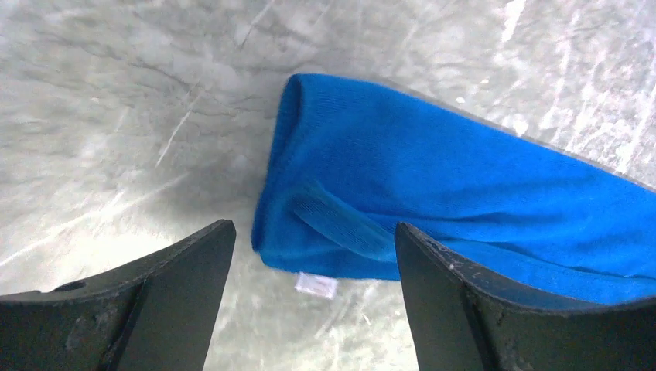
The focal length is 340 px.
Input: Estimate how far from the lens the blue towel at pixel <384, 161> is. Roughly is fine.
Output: Roughly 21 centimeters
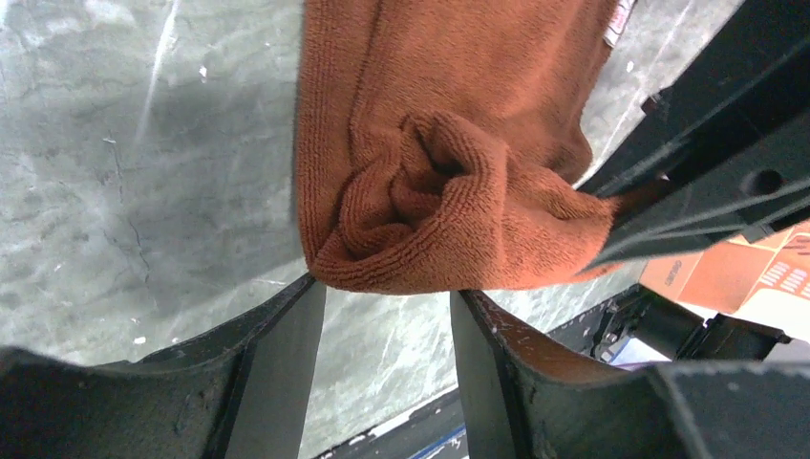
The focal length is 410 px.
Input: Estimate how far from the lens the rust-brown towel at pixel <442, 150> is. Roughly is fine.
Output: Roughly 14 centimeters
